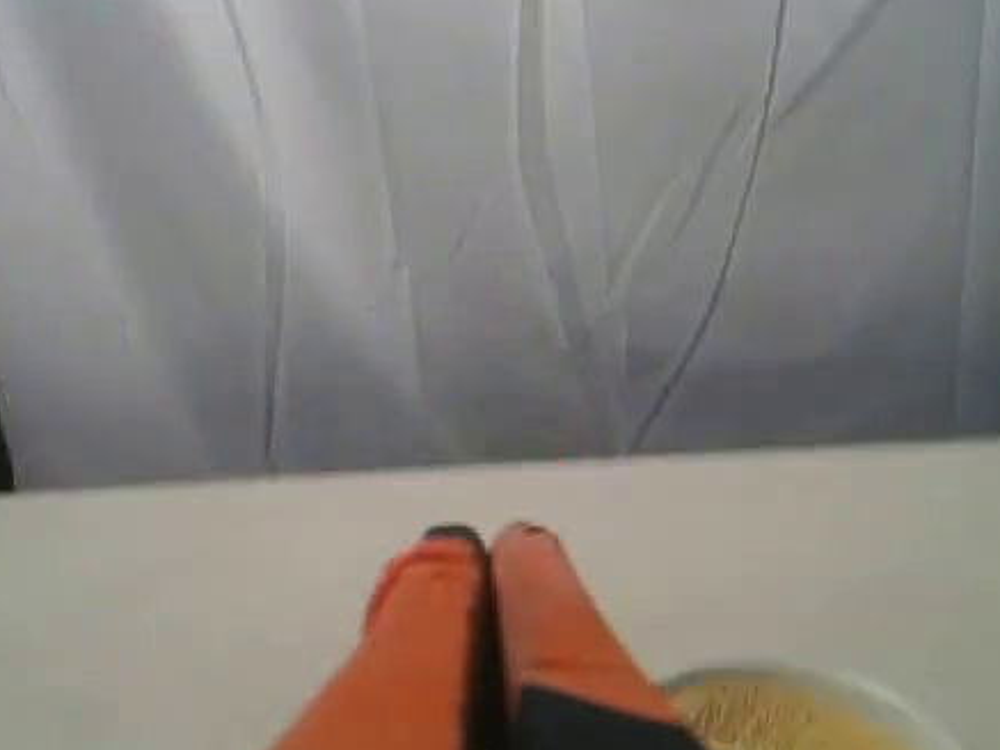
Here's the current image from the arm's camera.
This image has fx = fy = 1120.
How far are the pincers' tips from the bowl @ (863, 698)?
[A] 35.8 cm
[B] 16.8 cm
A
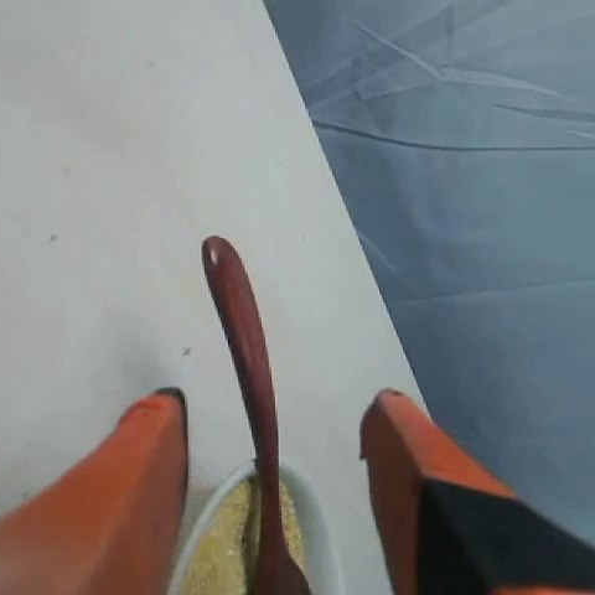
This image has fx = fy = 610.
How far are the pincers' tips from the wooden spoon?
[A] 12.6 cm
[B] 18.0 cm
A
